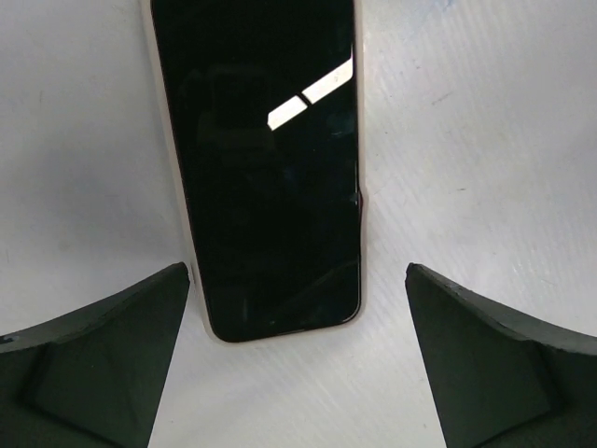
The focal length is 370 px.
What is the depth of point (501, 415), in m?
0.079
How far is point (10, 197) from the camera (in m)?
0.140
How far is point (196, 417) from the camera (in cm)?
18.9
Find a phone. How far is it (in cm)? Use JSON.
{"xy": [257, 78], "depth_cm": 13.2}
